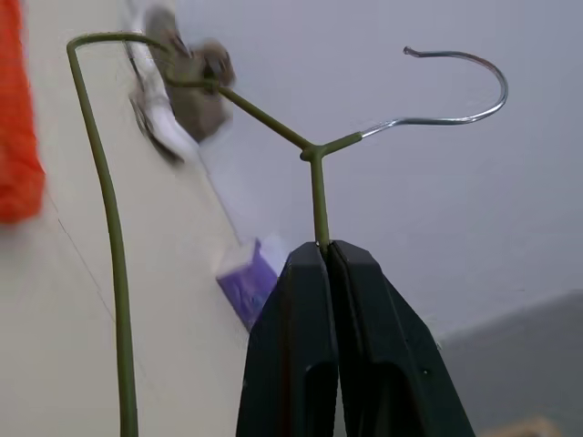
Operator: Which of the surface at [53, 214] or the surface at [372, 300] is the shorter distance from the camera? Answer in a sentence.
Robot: The surface at [53, 214] and the surface at [372, 300] differ in depth, and the closer of them is the surface at [372, 300].
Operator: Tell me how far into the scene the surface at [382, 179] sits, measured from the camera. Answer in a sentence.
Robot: The surface at [382, 179] is at a depth of 0.635m.
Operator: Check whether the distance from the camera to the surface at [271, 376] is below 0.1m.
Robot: Yes.
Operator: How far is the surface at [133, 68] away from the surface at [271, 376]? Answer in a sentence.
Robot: distance from the surface at [133, 68] to the surface at [271, 376] is roughly 0.550m
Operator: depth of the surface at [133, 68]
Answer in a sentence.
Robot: The distance between the lens and the surface at [133, 68] is 0.504m.
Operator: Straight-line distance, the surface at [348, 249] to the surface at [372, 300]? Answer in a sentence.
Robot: The distance from the surface at [348, 249] to the surface at [372, 300] is 0.020m.
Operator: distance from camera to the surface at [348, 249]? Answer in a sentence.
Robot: The distance from the camera to the surface at [348, 249] comes out to 0.086m.
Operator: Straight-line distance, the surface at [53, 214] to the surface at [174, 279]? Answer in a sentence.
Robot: The direct distance between the surface at [53, 214] and the surface at [174, 279] works out to 0.170m.
